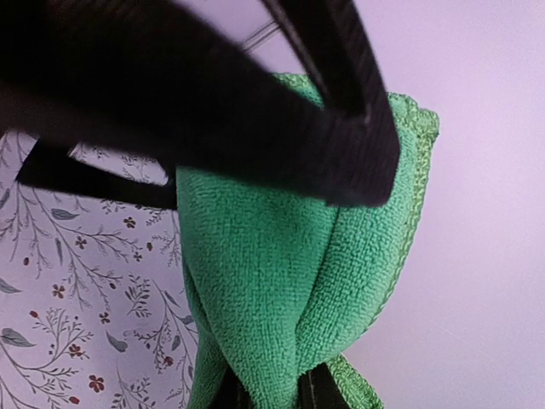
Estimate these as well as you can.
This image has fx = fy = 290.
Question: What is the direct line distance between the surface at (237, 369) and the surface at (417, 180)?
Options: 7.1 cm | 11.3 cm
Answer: 7.1 cm

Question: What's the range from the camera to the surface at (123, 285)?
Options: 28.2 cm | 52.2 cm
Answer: 28.2 cm

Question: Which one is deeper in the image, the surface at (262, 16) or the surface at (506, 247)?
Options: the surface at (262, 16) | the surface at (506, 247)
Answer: the surface at (262, 16)

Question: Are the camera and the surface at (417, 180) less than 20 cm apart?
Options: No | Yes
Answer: Yes

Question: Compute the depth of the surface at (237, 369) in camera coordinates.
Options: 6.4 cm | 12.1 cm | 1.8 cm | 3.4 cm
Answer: 6.4 cm

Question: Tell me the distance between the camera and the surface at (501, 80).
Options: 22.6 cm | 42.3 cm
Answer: 42.3 cm

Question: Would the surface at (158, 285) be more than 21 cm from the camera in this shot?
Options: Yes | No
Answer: Yes

